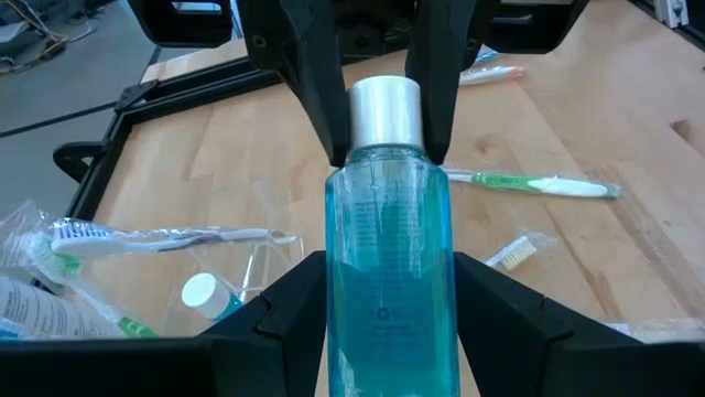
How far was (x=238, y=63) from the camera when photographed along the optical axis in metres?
0.547

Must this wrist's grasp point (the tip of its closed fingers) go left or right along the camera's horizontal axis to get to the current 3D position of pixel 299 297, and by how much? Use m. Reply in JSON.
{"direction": "left", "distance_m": 0.022}

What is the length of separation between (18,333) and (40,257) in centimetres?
8.7

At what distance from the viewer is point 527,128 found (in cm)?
36.8

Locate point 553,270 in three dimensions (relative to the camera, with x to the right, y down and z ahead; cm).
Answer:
(15.3, 5.3, 27.4)

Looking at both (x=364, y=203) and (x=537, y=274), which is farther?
(x=537, y=274)

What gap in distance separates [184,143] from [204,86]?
104mm

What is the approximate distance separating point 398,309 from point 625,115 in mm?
387

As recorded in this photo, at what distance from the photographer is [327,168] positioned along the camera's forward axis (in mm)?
398

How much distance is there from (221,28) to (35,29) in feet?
15.031

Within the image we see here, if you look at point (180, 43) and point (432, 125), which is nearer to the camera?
point (432, 125)

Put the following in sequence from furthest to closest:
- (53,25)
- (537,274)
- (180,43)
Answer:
(53,25), (537,274), (180,43)

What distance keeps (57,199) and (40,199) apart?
0.420 feet

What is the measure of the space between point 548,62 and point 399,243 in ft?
1.448

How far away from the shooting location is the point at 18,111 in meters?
2.616

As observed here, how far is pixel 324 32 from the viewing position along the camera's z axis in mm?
105

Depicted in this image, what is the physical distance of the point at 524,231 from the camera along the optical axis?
0.299 metres

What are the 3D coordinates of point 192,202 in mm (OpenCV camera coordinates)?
(-189, 0, 412)

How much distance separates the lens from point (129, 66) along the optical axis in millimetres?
2660

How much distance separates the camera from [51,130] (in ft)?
7.648

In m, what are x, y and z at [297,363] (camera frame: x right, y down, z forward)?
(-0.011, 0.030, 0.067)

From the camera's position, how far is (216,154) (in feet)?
1.496

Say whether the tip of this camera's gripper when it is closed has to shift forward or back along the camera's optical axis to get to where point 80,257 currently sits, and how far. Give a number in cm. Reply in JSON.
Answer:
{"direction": "forward", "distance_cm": 7.3}

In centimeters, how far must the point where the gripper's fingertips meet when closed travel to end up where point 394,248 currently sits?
2.5

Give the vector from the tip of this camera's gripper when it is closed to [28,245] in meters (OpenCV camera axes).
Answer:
(-0.166, 0.002, 0.059)

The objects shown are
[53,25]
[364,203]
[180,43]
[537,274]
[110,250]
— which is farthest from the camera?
[53,25]

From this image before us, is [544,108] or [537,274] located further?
[544,108]
